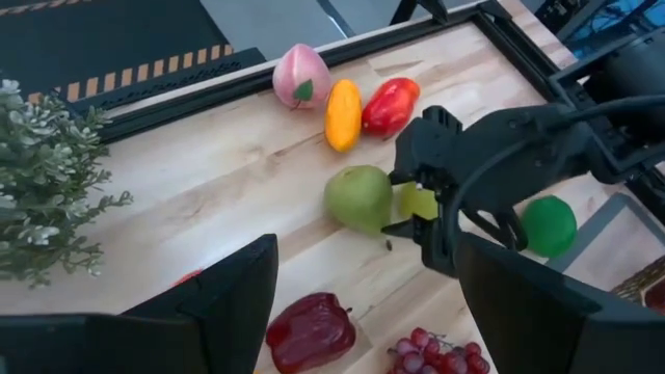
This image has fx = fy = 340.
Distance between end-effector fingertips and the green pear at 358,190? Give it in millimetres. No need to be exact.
265
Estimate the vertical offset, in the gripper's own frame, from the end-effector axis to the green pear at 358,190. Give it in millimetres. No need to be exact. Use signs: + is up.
-72
